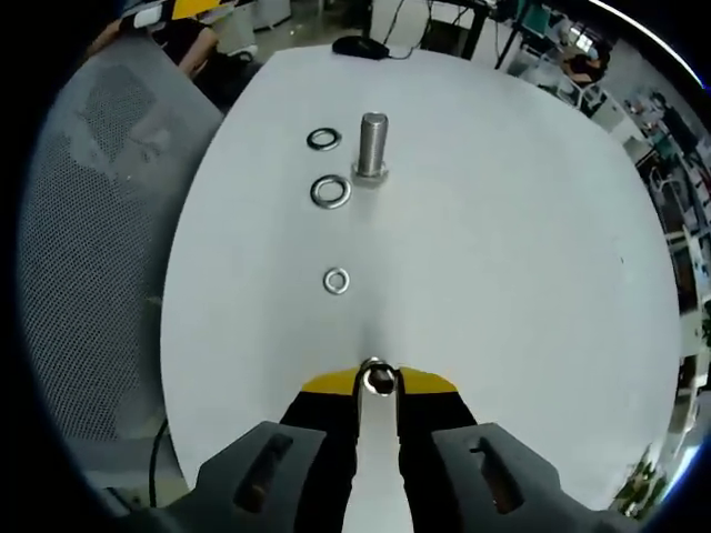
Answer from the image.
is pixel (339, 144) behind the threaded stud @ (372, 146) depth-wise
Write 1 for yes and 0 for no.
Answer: 1
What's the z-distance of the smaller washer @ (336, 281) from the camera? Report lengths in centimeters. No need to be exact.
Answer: 17 cm.
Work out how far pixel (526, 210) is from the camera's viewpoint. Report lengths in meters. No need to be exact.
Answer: 0.21 m.
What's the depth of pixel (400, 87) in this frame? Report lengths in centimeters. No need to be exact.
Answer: 27 cm.
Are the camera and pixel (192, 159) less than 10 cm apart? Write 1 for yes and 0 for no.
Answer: 0
